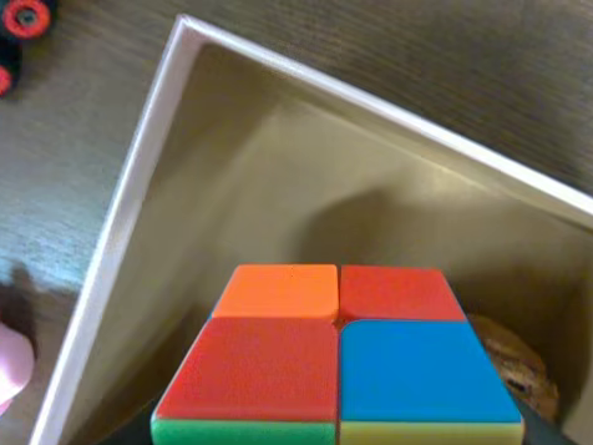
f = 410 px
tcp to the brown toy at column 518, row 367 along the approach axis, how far 5.0 cm
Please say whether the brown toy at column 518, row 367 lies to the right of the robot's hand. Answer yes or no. Yes
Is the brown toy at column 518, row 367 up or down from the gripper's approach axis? Down
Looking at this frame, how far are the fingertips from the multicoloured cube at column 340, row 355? 2.9 cm
